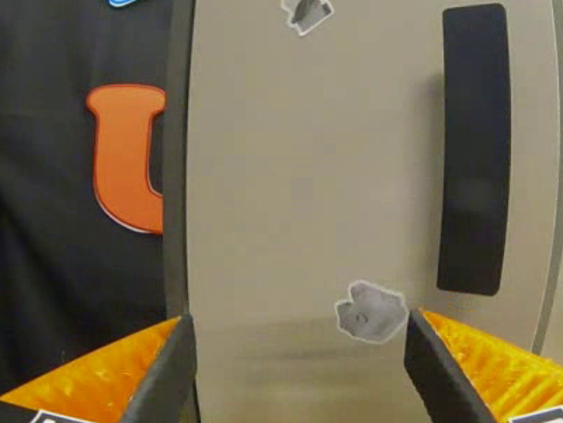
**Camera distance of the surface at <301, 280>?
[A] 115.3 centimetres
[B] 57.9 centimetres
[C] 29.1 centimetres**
C

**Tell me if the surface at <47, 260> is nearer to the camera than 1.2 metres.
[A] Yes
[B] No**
A

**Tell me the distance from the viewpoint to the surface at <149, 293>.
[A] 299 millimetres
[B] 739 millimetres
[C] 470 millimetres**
B

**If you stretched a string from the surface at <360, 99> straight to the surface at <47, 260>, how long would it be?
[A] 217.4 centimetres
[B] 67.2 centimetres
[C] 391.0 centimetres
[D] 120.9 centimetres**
B

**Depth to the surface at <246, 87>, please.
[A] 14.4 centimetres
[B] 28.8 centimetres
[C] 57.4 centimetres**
B

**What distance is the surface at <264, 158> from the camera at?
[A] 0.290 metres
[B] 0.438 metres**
A

